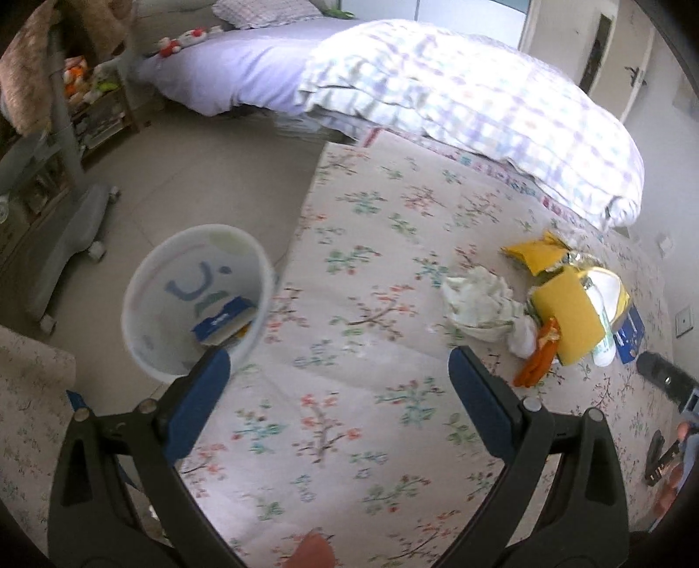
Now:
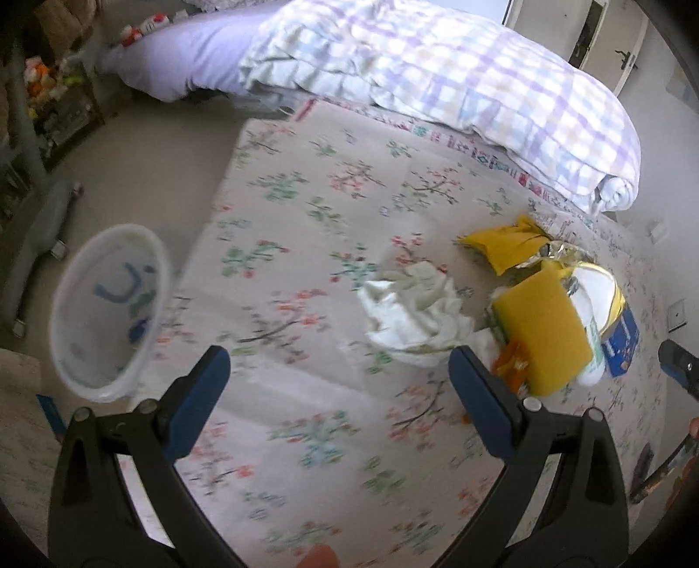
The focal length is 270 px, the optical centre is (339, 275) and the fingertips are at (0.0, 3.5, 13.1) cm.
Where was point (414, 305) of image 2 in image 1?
[485, 291]
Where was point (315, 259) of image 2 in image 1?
[401, 262]
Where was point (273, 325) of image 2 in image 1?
[376, 311]
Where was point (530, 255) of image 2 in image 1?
[555, 262]
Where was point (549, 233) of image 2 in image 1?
[569, 245]
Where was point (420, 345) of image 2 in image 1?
[488, 322]
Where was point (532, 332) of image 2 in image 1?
[560, 318]
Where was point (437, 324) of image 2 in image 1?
[500, 306]
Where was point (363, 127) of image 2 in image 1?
[421, 156]
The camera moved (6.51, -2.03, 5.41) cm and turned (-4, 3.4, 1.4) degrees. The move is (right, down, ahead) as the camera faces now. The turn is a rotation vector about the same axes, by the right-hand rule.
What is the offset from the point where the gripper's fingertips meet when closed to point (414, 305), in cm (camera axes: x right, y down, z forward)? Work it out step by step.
In image 1: (485, 291)
Lens distortion: too large to triangulate
Estimated depth: about 15.2 cm
Right of the camera: about 4.4 cm
Down from the camera: about 1.8 cm
From the fingertips = (right, down, depth) - fingertips = (4.4, 1.8, 15.2) - (0.0, 3.5, 13.1) = (4.4, -1.7, 2.1) cm
If I closed now, would that point be between the fingertips? no
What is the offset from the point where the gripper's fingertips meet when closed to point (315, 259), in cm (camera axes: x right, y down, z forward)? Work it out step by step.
In image 1: (401, 262)
Lens distortion: small
Without the rotation = (401, 262) rotated by (4, -3.4, -1.4) degrees = (384, 242)
Shift in x = 384 - 315 = 69 px
Pixels from centre = 384 - 339 = 45 px
Depth = (focal length * move right - pixels from centre * move ahead) / shift = (270 * 6.51 - 45 * 5.41) / 69 = (1757.7 - 243.45) / 69 = 1514.25 / 69 = 21.9 cm
Right of the camera = (x - centre x) * depth / focal length = (315 - 339) * 21.9 / 270 = -1.9 cm
Down from the camera = (y - centre y) * depth / focal length = (259 - 275) * 21.9 / 270 = -1.3 cm
From the fingertips = (right, down, depth) - fingertips = (-1.9, -1.3, 21.9) - (0.0, 3.5, 13.1) = (-1.9, -4.8, 8.8) cm
If I closed now, would that point be between the fingertips? no
